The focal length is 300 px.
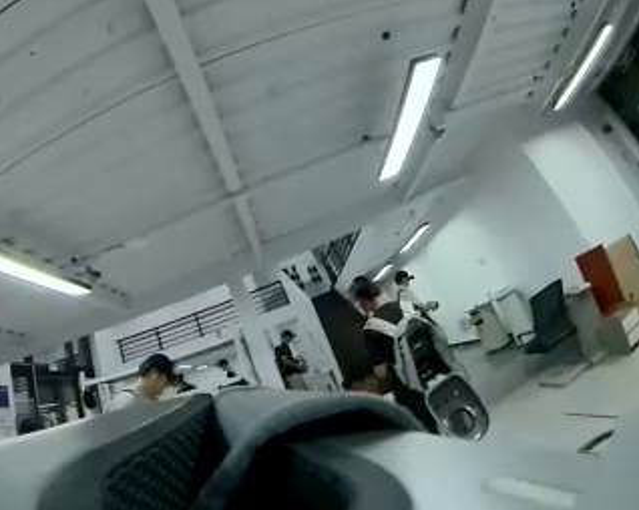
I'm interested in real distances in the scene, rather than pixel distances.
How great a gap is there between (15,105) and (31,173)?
53.5cm

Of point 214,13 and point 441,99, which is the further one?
point 441,99

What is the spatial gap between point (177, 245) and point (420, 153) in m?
2.83

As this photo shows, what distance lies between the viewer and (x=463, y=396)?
6.139ft

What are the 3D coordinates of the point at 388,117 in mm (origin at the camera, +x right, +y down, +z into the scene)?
(674, -1223, 2716)

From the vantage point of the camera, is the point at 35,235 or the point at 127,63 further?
the point at 35,235

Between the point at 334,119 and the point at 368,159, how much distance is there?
923 millimetres

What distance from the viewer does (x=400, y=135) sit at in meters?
2.19

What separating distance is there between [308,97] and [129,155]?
1.31 meters

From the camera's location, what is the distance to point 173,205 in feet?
7.72

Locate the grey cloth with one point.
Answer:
[272, 434]

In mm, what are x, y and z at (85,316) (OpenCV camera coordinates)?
(-3210, 927, 3361)

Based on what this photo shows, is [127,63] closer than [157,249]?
Yes

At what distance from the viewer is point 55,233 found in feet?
6.02

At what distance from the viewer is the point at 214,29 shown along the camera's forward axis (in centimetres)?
124.1

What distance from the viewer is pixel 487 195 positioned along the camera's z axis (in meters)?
4.42

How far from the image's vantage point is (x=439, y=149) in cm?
378.5

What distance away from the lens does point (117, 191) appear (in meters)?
1.85
